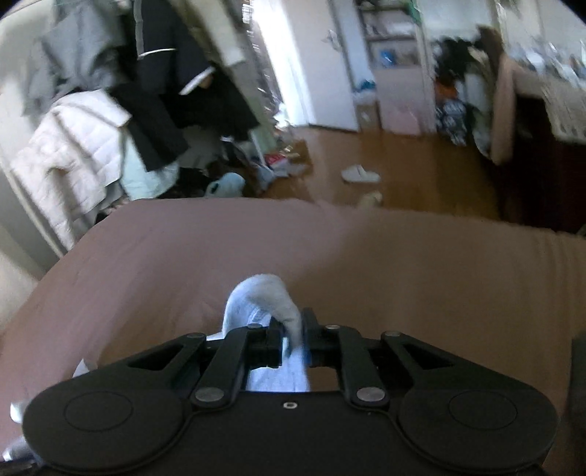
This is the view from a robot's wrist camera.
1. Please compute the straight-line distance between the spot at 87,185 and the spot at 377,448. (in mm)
1241 millimetres or so.
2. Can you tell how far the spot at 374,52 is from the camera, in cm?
200.6 centimetres or so.
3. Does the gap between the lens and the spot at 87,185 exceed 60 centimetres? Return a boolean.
true
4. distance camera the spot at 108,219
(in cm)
Its depth is about 72.4 centimetres.
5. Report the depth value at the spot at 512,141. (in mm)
That's 864 millimetres.
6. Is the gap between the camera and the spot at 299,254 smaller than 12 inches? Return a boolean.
false
